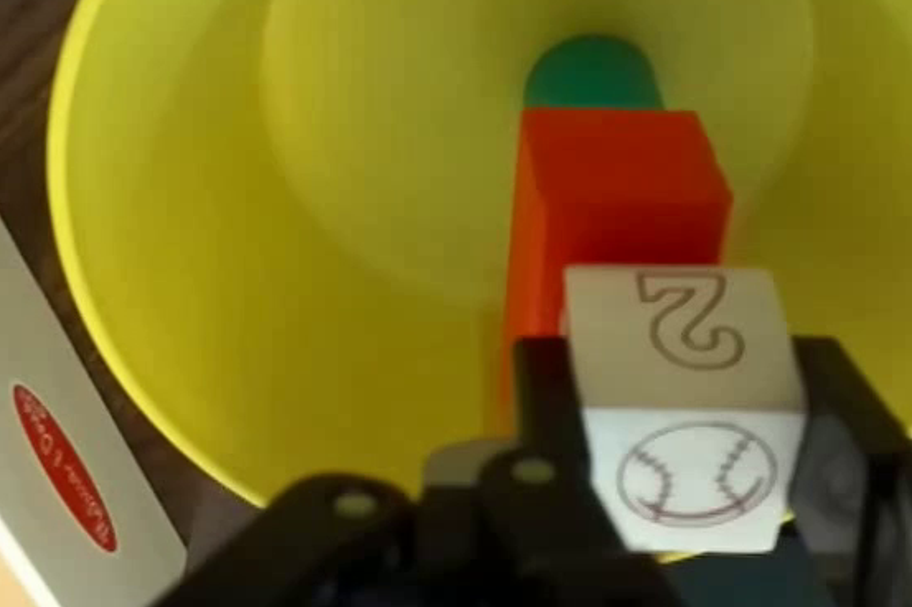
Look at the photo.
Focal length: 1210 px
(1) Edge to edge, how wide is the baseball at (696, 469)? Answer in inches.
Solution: about 0.8 inches
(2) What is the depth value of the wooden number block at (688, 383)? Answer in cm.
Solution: about 15.4 centimetres
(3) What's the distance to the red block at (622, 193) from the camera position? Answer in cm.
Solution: about 17.8 centimetres
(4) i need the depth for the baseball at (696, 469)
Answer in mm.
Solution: about 156 millimetres
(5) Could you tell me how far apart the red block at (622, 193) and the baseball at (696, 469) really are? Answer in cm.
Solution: about 4.4 centimetres
